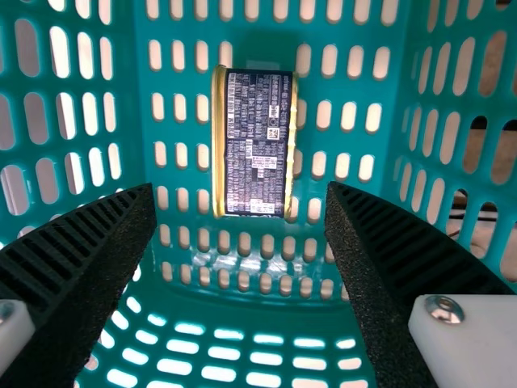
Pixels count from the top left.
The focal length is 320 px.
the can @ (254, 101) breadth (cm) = 5
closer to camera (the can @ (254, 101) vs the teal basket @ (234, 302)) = can
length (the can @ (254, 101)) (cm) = 9
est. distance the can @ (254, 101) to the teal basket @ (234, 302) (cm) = 19
